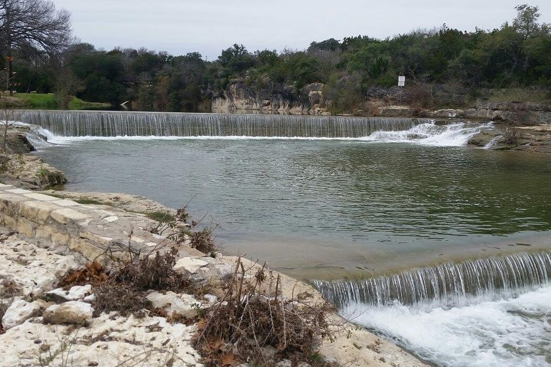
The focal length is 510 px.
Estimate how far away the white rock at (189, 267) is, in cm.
411.3
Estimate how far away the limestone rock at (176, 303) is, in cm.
356.8
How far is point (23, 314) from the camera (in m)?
3.311
